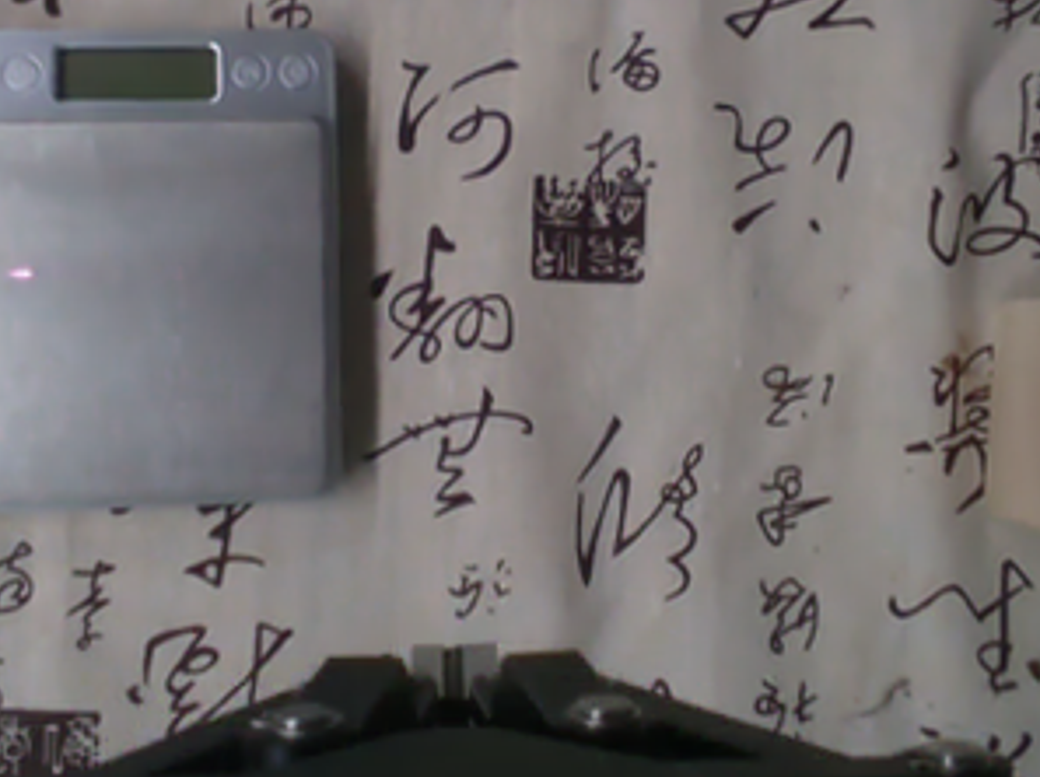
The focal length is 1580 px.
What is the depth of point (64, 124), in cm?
41.1
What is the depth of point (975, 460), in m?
0.426
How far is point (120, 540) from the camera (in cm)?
41.6
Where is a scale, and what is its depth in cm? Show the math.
Position in the image: (134, 145)
Endpoints: (136, 36), (136, 502)
Apparent size = 502 - 36 = 466 px
Actual size: about 12.1 cm
Depth = focal length * actual size / apparent size = 1580 * 12.1 / 466 = 41.0 cm
